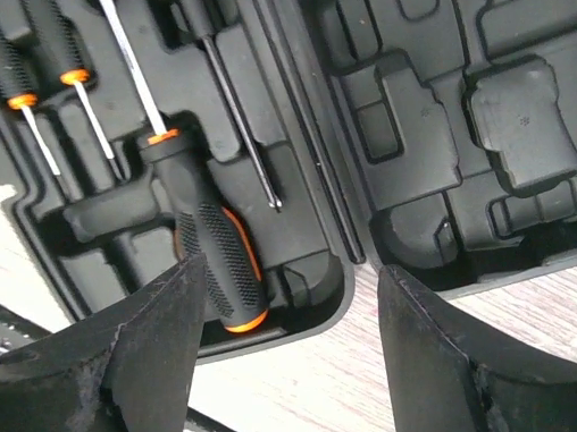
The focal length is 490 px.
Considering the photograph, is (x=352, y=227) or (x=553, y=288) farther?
(x=553, y=288)

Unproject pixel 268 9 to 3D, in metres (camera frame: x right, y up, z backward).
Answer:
(-0.008, 0.080, -0.189)

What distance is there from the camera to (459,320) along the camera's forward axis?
0.317 feet

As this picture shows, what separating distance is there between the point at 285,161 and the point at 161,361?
0.133 meters

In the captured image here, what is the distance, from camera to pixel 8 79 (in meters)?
0.222

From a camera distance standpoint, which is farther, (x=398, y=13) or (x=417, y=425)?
(x=398, y=13)

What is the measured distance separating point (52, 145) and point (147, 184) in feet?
0.149

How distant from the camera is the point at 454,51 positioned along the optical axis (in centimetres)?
20.4

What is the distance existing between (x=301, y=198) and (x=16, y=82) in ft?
0.455

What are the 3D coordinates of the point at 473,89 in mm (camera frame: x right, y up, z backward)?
(74, 51, -193)

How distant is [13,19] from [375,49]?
0.158 metres

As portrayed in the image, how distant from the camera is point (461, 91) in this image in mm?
205

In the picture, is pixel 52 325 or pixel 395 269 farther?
pixel 52 325

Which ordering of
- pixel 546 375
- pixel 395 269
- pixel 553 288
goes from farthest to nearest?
pixel 553 288 → pixel 395 269 → pixel 546 375

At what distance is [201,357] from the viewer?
0.789 ft

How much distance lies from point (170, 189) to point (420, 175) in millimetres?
108

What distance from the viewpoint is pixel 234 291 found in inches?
8.99

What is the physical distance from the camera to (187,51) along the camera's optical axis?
0.678 feet

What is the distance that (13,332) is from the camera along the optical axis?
0.973 feet

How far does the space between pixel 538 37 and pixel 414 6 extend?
0.052 metres

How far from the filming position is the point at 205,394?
0.287m

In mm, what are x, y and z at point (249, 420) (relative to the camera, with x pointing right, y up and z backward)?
(-23, -120, -288)

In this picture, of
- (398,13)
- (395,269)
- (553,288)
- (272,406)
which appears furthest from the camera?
(272,406)
